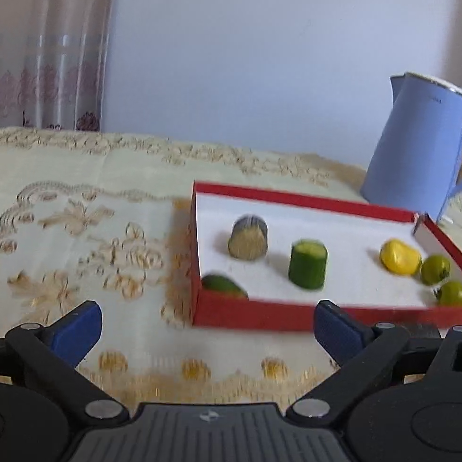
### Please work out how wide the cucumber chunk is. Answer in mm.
32 millimetres.

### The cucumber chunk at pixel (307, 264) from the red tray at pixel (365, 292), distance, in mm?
76 millimetres.

